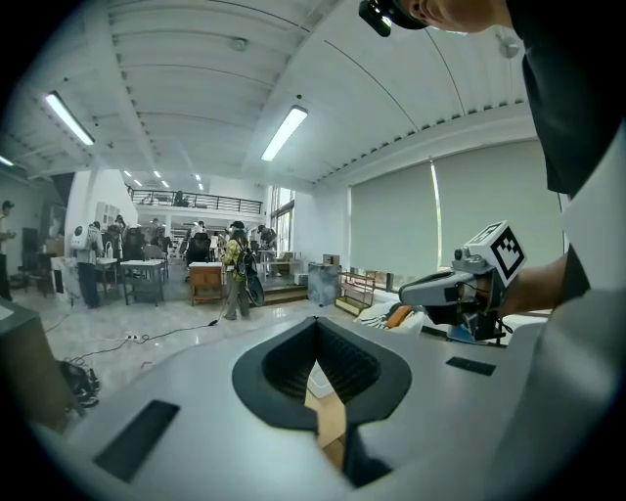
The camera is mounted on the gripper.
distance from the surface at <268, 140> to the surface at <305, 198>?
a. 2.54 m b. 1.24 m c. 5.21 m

a. 2.54 m

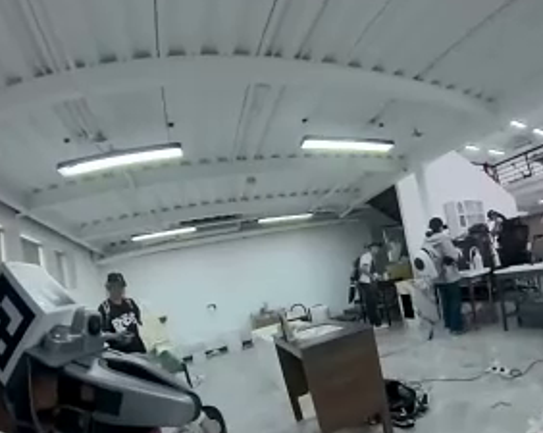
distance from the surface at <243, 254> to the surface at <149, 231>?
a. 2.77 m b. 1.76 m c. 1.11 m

b. 1.76 m

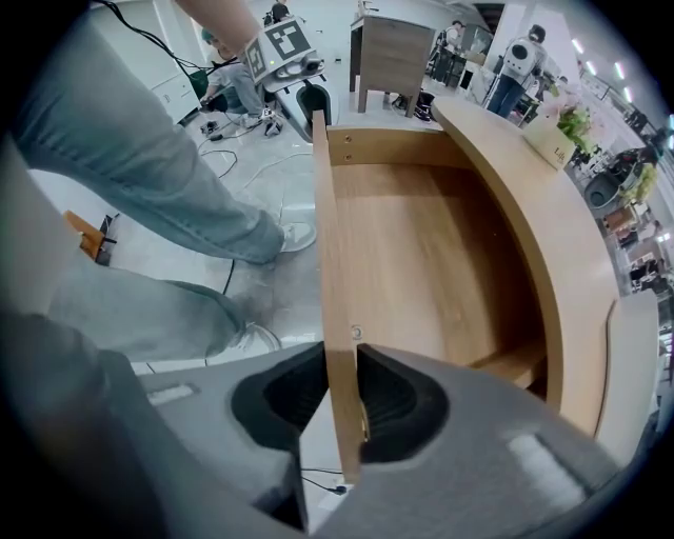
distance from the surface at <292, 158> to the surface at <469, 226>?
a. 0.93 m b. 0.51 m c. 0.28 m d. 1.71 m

a. 0.93 m

